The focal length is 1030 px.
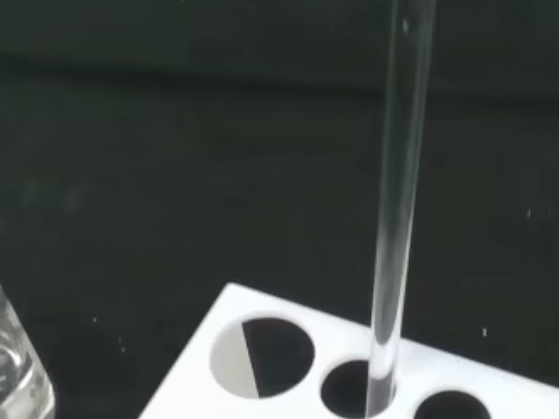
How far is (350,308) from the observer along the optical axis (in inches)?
16.54

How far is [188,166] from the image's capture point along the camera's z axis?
0.487 meters

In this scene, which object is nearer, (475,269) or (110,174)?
(475,269)

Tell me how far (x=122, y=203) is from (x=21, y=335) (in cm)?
11.9

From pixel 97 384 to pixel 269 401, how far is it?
0.138 meters

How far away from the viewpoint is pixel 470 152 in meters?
0.474

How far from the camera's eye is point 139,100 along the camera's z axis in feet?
1.712

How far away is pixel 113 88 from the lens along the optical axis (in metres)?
0.530

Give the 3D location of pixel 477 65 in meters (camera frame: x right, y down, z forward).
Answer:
(0.099, -0.073, 0.516)

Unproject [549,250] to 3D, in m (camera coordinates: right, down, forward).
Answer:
(0.114, 0.017, 0.430)

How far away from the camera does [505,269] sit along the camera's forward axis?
1.395ft

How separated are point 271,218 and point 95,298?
8.3 centimetres

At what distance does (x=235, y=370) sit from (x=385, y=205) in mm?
105

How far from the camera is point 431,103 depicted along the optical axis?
1.639 ft

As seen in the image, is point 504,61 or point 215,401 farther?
point 504,61

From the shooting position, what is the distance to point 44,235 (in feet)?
1.527

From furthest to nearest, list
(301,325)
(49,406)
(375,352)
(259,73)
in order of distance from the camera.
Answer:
(259,73) > (49,406) > (301,325) > (375,352)
